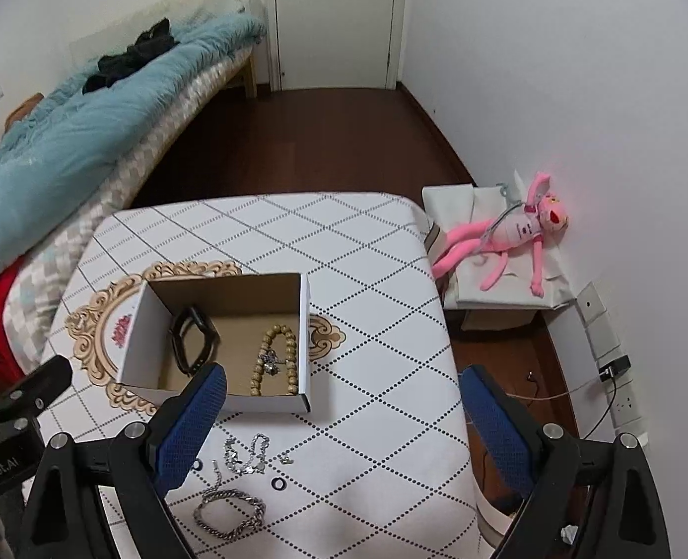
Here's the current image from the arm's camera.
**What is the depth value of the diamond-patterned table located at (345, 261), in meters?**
The depth is 0.389 m.

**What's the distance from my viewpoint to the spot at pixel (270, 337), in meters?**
Roughly 0.316 m from the viewpoint.

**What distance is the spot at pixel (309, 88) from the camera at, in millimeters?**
Close to 1942 mm.

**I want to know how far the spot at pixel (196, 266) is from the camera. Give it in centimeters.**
About 37.8 cm.

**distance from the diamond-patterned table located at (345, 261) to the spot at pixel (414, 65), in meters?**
About 1.842 m.

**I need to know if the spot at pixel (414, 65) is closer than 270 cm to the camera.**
yes

